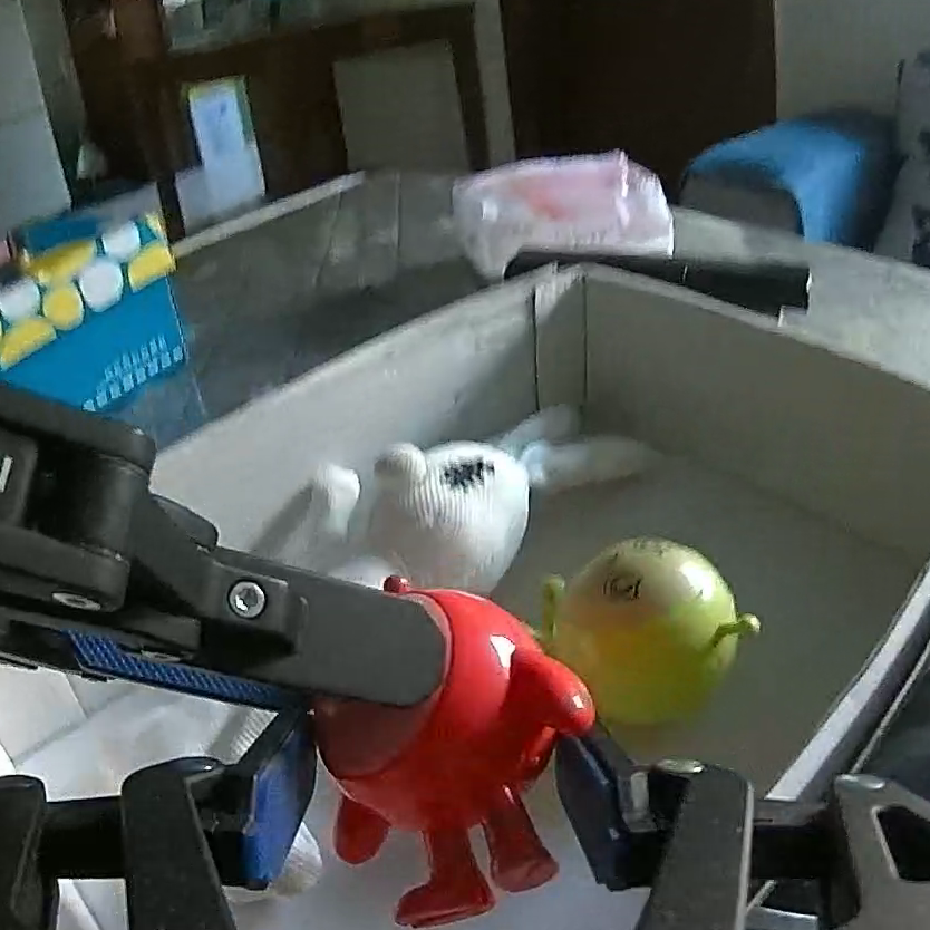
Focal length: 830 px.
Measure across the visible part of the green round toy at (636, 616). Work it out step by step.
True size ≈ 4.9 cm
Edges: (591, 559), (707, 705)
Size in pixels = √((707 - 591)² + (705 - 559)²) = 186 px
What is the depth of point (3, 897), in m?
0.061
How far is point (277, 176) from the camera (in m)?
3.071
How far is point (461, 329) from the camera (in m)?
0.298
